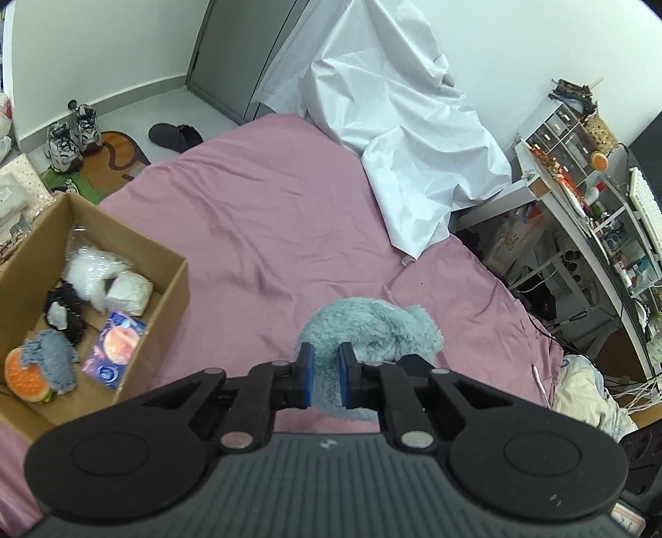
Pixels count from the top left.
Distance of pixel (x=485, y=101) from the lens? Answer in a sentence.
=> Seen from the camera, pixel (x=485, y=101) lies at a depth of 75.5 cm.
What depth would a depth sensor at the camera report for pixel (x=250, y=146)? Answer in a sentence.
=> In camera coordinates, pixel (x=250, y=146) has a depth of 47.1 cm.
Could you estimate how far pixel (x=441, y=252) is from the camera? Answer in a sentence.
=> Pixel (x=441, y=252) lies at roughly 53.1 cm from the camera.
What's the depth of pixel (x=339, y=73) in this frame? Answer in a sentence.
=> Relative to the camera, pixel (x=339, y=73) sits at a depth of 53.2 cm.
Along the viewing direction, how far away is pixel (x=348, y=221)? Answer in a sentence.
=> From where the picture was taken, pixel (x=348, y=221) is about 47.6 cm away.
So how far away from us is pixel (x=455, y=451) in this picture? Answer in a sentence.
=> Pixel (x=455, y=451) appears at a camera distance of 5.3 cm.
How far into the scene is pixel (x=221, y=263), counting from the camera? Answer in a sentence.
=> Pixel (x=221, y=263) appears at a camera distance of 33.7 cm.
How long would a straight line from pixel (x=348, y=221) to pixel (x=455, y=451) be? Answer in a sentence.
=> distance from pixel (x=348, y=221) to pixel (x=455, y=451) is roughly 44.0 cm
